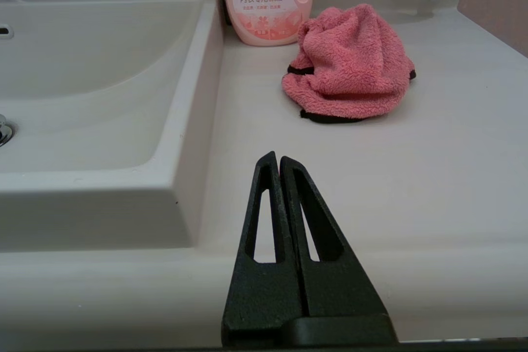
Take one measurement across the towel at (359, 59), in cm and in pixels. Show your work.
Physical size ≈ 12.1 cm
Endpoints: (293, 101), (397, 35)
Size in the image = √((397 - 293)² + (101 - 35)²) = 123 px
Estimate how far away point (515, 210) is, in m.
0.225
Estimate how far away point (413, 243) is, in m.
0.209
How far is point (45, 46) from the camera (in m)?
0.401
